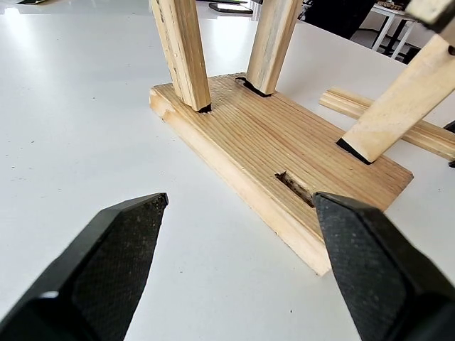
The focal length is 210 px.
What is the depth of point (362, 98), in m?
0.328
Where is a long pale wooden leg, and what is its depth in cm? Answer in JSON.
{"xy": [175, 15], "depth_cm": 17.2}
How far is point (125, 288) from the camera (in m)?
0.067
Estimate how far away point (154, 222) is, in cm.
8.9
